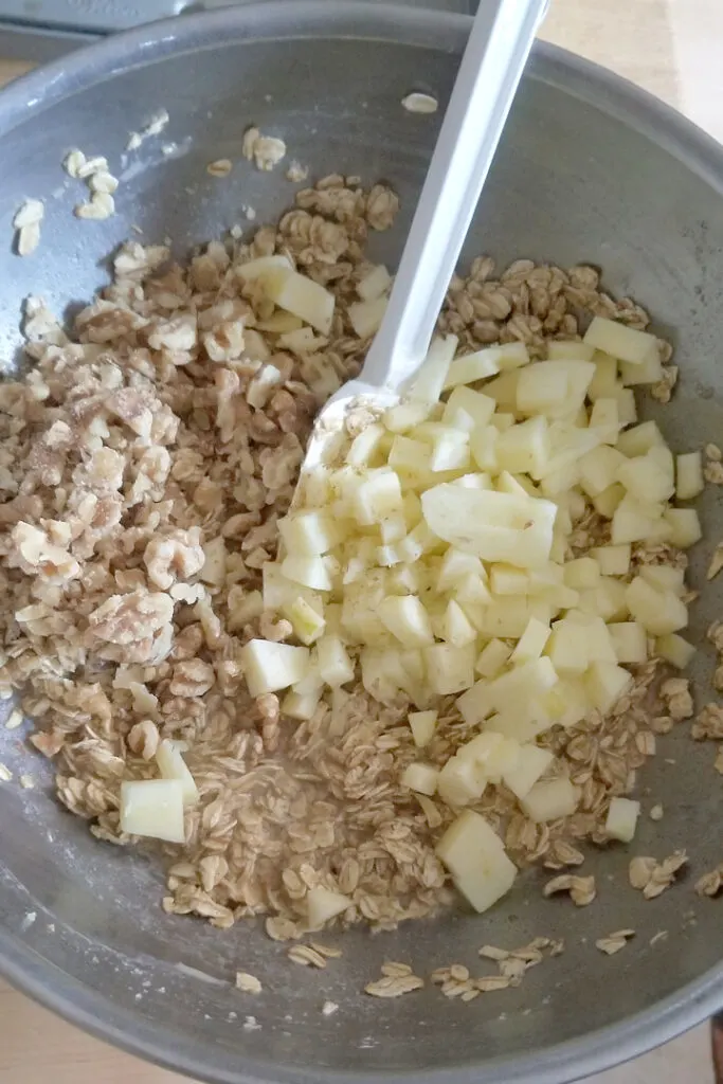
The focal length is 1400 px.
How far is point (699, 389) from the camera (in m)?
0.416
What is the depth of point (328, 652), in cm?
40.1
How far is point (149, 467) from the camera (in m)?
0.407
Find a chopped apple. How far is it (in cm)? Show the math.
Location: (491, 524)
Edges: (421, 505), (550, 539)
Size in the image = √((550 − 421)² + (539 − 505)²) = 133 px
Physical size ≈ 3.8 cm
Depth = focal length × physical size ÷ size in the image = 1400 × 3.8 ÷ 133 = 40.0 cm
